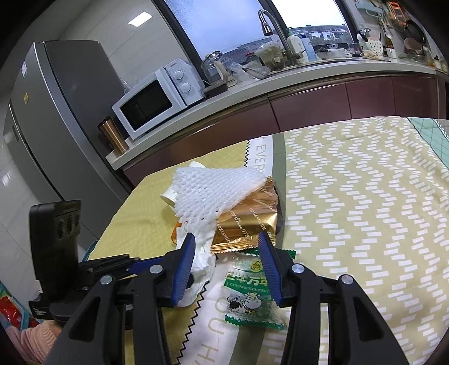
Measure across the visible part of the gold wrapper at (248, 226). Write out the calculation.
True size ≈ 8.5 cm
Edge pixels: (214, 253), (278, 203)
Size in pixels = √((278 − 214)² + (253 − 203)²) = 81 px
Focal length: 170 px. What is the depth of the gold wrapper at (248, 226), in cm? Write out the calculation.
Depth = focal length × true size / size in pixels = 170 × 8.5 / 81 = 17.8 cm
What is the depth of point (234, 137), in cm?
63.4
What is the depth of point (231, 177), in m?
0.208
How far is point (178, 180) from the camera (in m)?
0.233
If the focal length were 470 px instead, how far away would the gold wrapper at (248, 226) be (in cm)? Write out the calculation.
Depth = focal length × true size / size in pixels = 470 × 8.5 / 81 = 49.3 cm
